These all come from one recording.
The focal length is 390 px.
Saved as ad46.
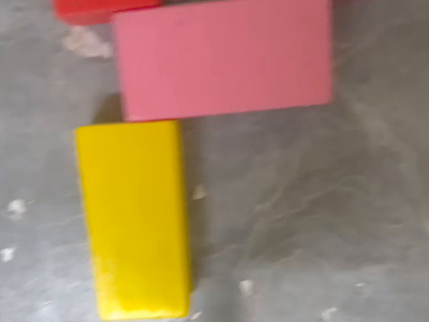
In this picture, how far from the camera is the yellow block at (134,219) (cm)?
12.3 centimetres
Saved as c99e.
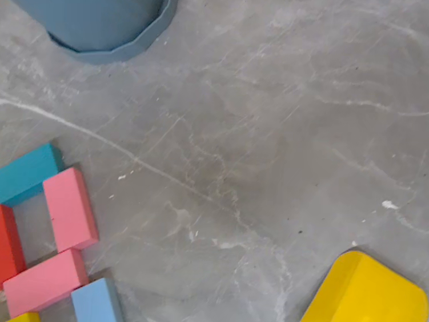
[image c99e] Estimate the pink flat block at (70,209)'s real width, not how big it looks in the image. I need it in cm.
3.5 centimetres
